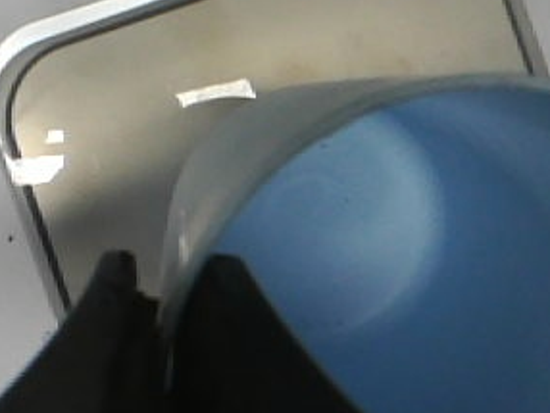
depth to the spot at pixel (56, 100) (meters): 0.229
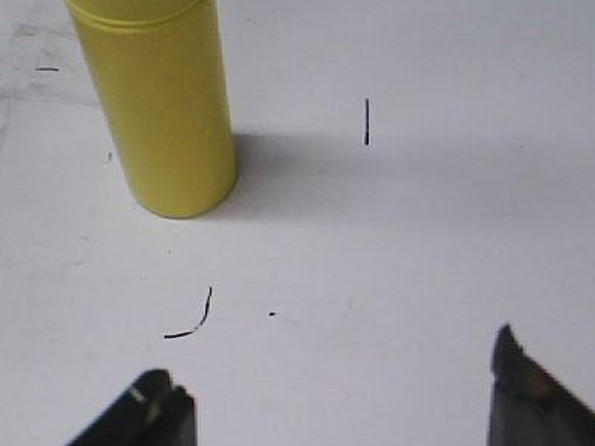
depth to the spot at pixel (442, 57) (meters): 0.489
